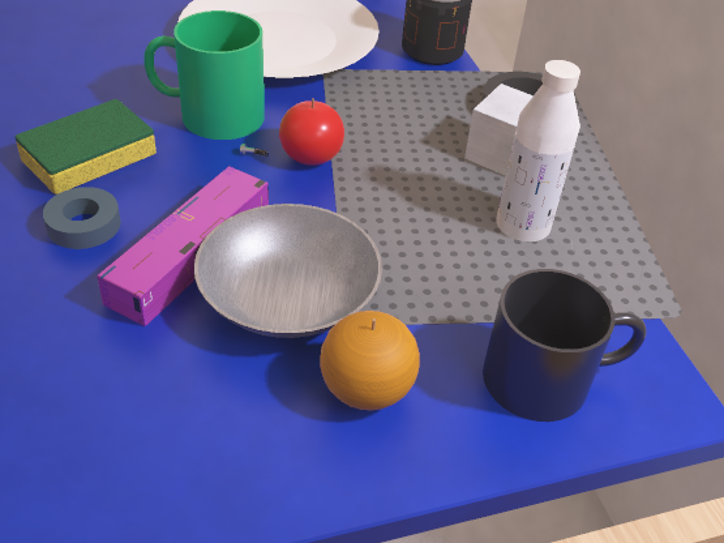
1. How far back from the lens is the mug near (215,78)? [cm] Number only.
84.2
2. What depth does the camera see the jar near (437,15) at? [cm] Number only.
98.1
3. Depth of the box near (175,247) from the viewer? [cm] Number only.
71.8
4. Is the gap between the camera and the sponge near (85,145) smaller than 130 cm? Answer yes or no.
yes
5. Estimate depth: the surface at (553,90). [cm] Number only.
70.7
